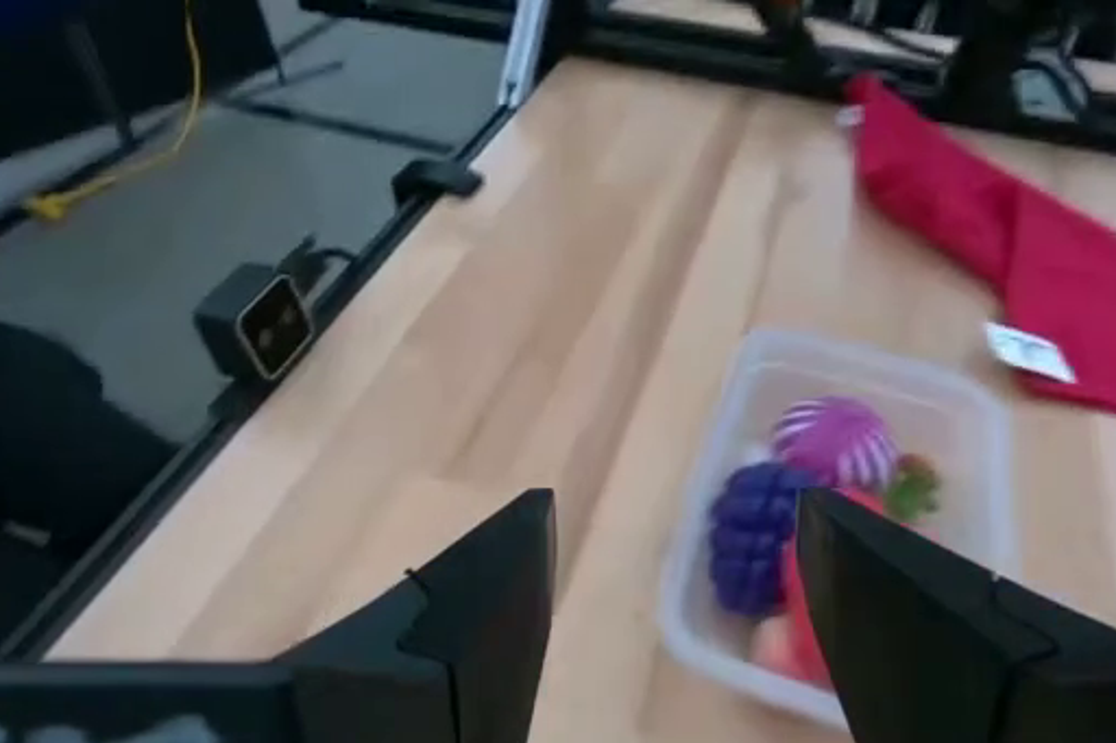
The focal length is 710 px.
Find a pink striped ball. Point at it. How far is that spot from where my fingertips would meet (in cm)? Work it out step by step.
Where the fingertips would meet: pixel (674, 516), depth ≈ 10.9 cm
Pink striped ball: pixel (833, 443), depth ≈ 30.7 cm
Forward = object depth - fingertip depth = 30.7 - 10.9 = 19.8 cm
Right of the fingertips ≈ 8.9 cm
Down from the fingertips ≈ 0.2 cm
Distance = √(forward² + right² + down²) = √(19.8² + 8.9² + 0.2²) = 21.7 cm
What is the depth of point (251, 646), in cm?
27.9
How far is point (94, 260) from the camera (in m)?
1.71
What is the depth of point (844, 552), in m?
0.09
